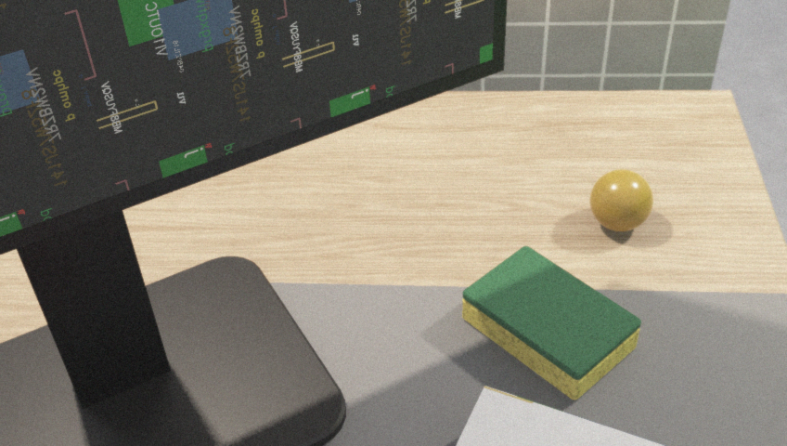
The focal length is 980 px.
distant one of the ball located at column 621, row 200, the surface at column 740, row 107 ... the surface at column 740, row 107
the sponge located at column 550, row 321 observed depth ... 23.3 inches
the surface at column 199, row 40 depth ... 18.0 inches
